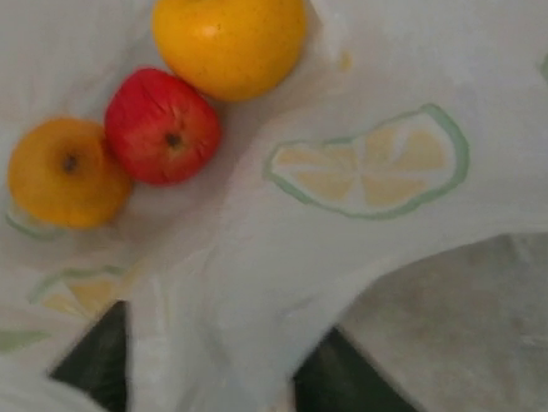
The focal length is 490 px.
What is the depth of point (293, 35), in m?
0.246
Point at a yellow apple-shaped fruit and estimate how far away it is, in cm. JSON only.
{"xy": [229, 21], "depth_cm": 23.7}
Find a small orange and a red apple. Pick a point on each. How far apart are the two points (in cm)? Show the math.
Small orange: pixel (64, 172), depth ≈ 26.1 cm
Red apple: pixel (162, 125), depth ≈ 25.3 cm
Offset in the image plane ≈ 5.8 cm
Depth offset = 26.1 − 25.3 = 0.8 cm
Straight-line distance = √(offset in the image plane² + depth offset²) = √(5.8² + 0.8²) = 5.9 cm
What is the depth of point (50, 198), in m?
0.264
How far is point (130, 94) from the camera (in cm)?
26.1
